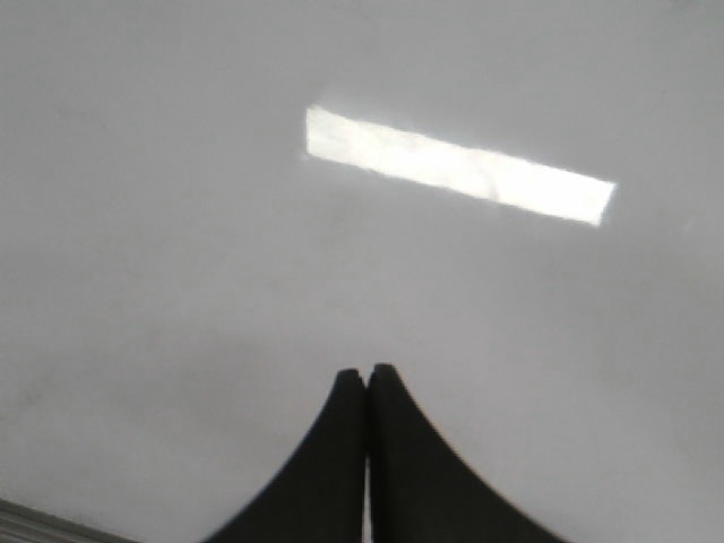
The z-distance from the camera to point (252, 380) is 7.4 in.
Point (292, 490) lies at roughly 2.8 in from the camera.
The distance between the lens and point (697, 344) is 7.8 in.
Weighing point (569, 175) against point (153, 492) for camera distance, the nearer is point (153, 492).
